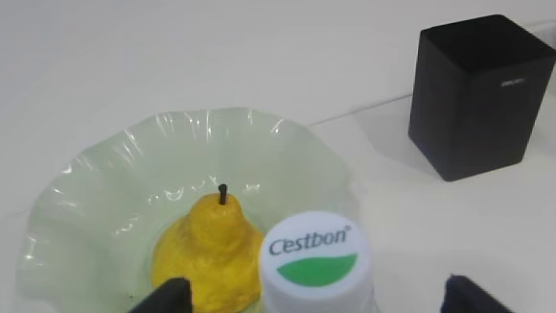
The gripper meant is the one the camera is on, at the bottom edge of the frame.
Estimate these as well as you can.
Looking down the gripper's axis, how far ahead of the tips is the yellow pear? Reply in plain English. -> The remaining forward travel before the fingers are even with the yellow pear is 0.135 m.
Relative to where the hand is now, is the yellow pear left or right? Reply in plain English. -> With respect to the fingers, the yellow pear is located on the left.
